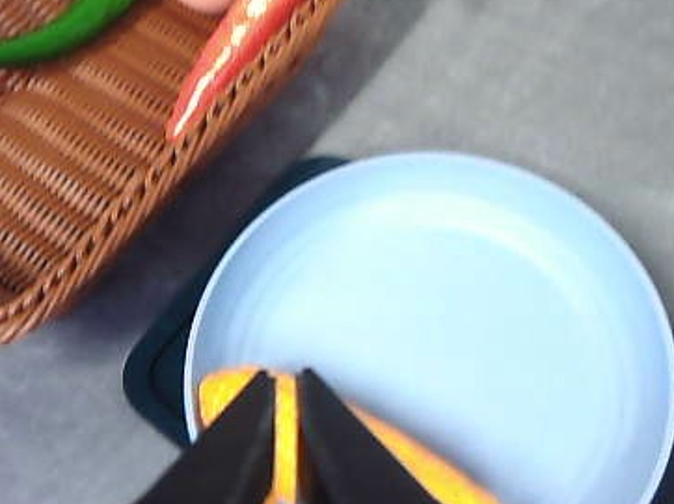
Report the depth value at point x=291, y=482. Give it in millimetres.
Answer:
Maybe 330mm.
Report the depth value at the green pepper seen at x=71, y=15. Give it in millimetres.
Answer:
Maybe 477mm.
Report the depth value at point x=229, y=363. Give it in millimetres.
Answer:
Maybe 380mm.
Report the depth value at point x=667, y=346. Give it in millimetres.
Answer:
Maybe 341mm.
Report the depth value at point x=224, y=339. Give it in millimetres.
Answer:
Maybe 381mm.
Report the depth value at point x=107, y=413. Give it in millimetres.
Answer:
Maybe 392mm.
